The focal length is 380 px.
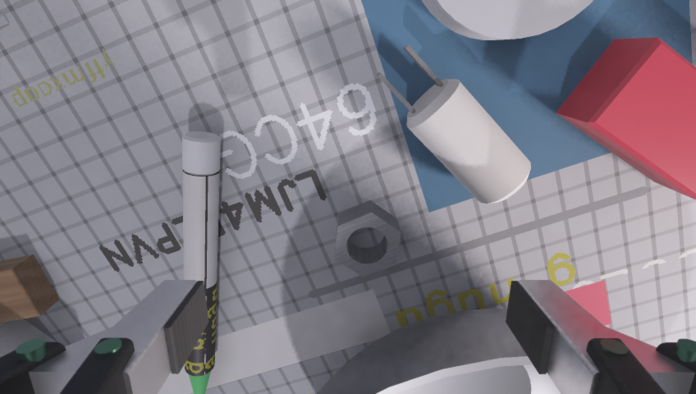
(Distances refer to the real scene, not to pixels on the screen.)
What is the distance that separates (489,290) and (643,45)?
111 millimetres

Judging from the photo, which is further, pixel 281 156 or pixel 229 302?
pixel 229 302

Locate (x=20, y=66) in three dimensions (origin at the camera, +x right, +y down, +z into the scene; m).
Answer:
(-0.123, -0.049, 0.145)

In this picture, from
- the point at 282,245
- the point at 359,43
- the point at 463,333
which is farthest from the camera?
the point at 282,245

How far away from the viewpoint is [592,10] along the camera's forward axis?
137 millimetres

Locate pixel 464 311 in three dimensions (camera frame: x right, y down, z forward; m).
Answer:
(0.044, 0.043, 0.145)

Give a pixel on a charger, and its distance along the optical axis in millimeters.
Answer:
(464, 138), 129 millimeters

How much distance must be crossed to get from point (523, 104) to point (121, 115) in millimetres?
157

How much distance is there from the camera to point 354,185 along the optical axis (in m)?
0.16

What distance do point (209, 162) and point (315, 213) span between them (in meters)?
0.05

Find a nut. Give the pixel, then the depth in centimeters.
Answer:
(370,255), 16.5 centimeters

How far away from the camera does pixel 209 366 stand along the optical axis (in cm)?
18.3

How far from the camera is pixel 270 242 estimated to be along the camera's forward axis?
6.73 inches

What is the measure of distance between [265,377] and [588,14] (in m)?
0.21

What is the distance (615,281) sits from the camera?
17.7 cm

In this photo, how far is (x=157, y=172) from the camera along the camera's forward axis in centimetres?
16.0

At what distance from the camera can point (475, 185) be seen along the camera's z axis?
0.14 m

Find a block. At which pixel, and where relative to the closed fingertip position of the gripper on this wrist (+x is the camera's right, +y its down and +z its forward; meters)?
(641, 110), offset (0.094, -0.057, 0.019)

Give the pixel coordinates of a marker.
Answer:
(201, 240)

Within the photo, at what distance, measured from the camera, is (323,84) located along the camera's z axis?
0.482ft

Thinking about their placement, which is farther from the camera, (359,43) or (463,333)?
(359,43)
